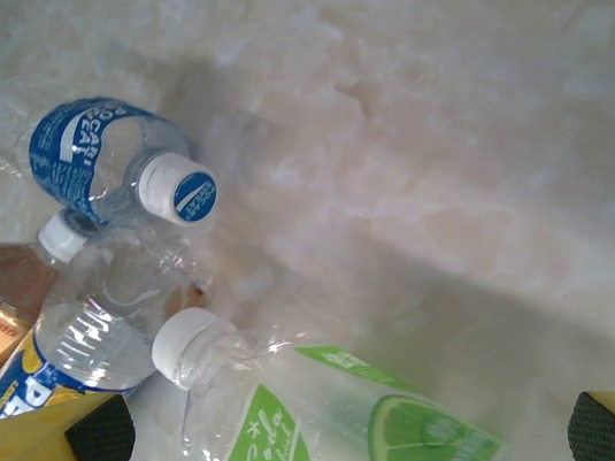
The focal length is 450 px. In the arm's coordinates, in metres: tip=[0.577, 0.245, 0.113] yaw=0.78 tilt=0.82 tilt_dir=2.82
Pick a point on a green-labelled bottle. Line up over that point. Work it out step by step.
Green-labelled bottle: at (373, 446)
Where the gripper would land: (426, 397)
Gap right in the image ≈ -0.011 m
Gap up in the image ≈ -0.013 m
Image right, in the arm's axes = (cos(yaw), sin(yaw)) = (cos(0.78), sin(0.78)) = (0.711, 0.703)
Image up, in the arm's axes = (-sin(yaw), cos(yaw)) = (-0.703, 0.711)
Move = gap right × image right + gap up × image up = -0.011 × (0.711, 0.703) + (-0.013) × (-0.703, 0.711) = (0.001, -0.017) m
New position = tip + move = (0.577, 0.245) + (0.001, -0.017) = (0.578, 0.228) m
Length of the move = √(0.001² + (-0.017)²) = 0.017 m
Lined up before the move (within 0.02 m)? 0.017 < 0.02, so yes
